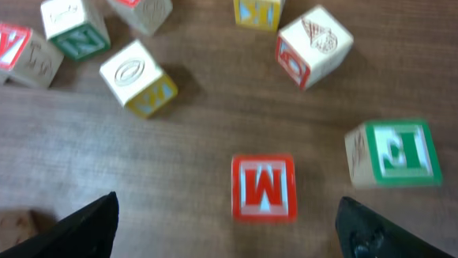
Operator: To centre the white embossed wooden cube at (143, 87) in view, should the wrist camera pan left or right?
Robot: Left
Operator: Measuring how far the green-edged block at (390, 148) is from the red-edged block at (264, 187), with the tape's end hooked on the green-edged block at (390, 148), which way does the tape run across the photo: left or right?
Robot: Left
Operator: If the two objects switched spots, which would shift left in the camera's view, the white embossed wooden cube at (143, 87) or the red-edged block at (264, 187)?
Robot: The red-edged block
Operator: To centre the green-edged block at (390, 148), which direction would be productive to pan, right or left?
Robot: Right
